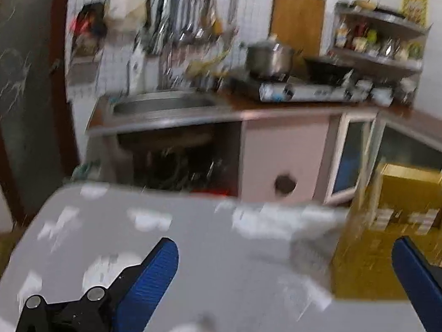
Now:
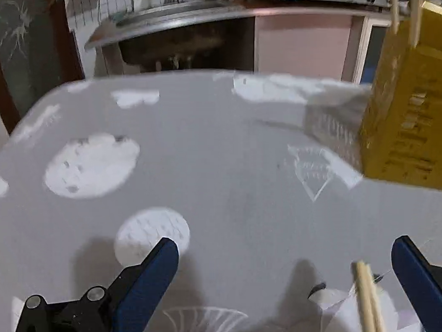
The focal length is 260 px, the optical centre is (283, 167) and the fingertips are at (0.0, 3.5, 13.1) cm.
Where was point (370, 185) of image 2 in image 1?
[339, 304]
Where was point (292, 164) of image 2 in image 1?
[280, 294]
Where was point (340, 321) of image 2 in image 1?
out of view
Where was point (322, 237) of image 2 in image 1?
out of view
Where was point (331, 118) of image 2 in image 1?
[310, 250]
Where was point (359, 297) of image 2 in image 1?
out of view
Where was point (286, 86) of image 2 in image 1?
[274, 221]
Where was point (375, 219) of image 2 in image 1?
[341, 329]
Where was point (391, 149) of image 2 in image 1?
[359, 268]
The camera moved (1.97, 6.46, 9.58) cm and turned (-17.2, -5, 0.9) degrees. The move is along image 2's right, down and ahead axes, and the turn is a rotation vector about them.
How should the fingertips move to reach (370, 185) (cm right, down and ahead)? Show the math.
In image 1: (339, 304)
Lens distortion: too large to triangulate
Estimated depth ≈ 22.8 cm
Right of the camera ≈ 8.0 cm
Down from the camera ≈ 1.6 cm
Offset = (right, down, depth) − fingertips = (8.0, 1.6, 22.8) − (0.0, 3.5, 13.1) = (8.0, -1.9, 9.7) cm
Would the fingertips close on that exact spot? no
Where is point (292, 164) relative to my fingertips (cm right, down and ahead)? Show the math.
In image 1: (280, 294)
Lens distortion: too large to triangulate
Estimated depth ≈ 23.8 cm
Right of the camera = (x − centre x) × depth / focal length = (292 − 283) × 23.8 / 260 = 0.8 cm
Down from the camera = (y − centre y) × depth / focal length = (164 − 167) × 23.8 / 260 = -0.3 cm
Offset = (right, down, depth) − fingertips = (0.8, -0.3, 23.8) − (0.0, 3.5, 13.1) = (0.8, -3.8, 10.7) cm
Would the fingertips close on that exact spot? no
